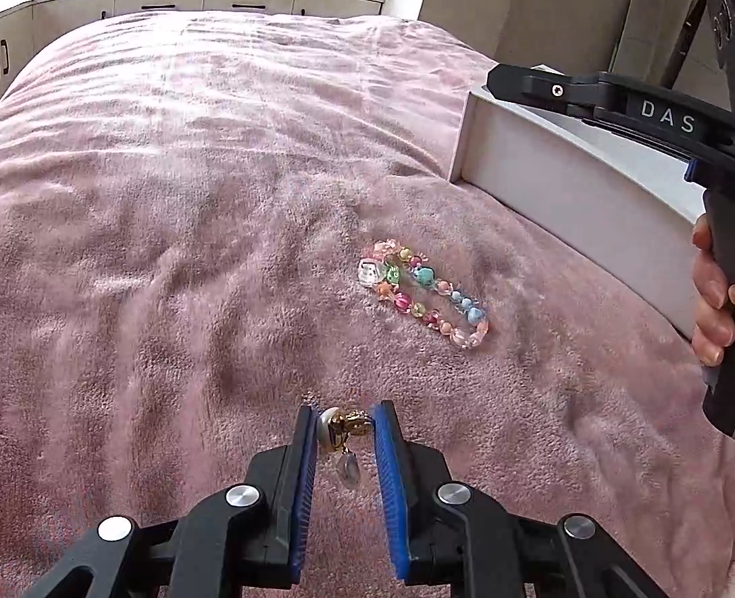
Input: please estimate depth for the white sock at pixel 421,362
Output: I'd need a view that shows the white sock, and this one doesn't.
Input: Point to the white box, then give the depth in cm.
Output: 571,178, 30.5 cm
